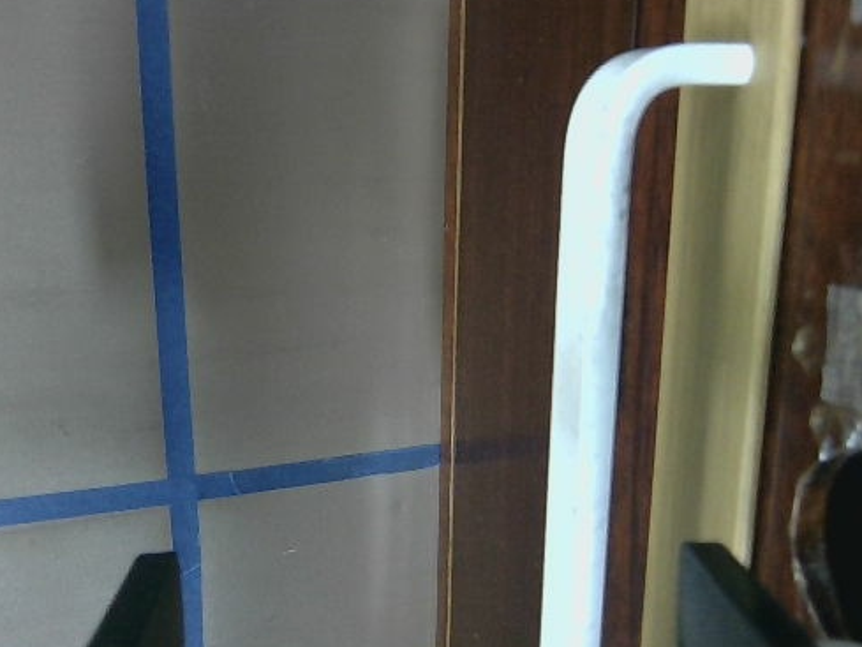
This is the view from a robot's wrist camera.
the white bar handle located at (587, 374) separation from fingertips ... 4.9 centimeters.
